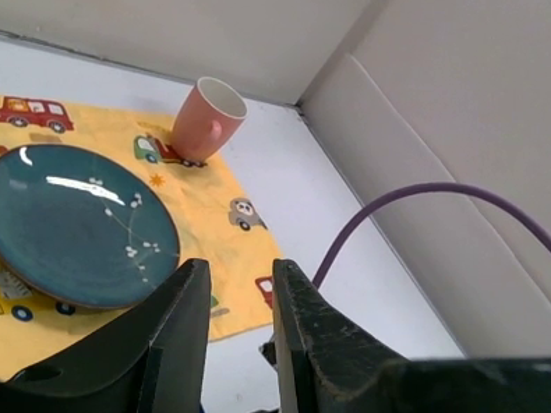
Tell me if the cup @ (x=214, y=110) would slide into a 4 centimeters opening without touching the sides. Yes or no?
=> no
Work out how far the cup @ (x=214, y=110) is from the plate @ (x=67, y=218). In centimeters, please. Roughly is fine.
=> 24
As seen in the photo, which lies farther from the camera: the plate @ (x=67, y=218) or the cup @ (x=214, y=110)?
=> cup
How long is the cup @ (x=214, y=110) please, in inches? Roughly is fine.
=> 5
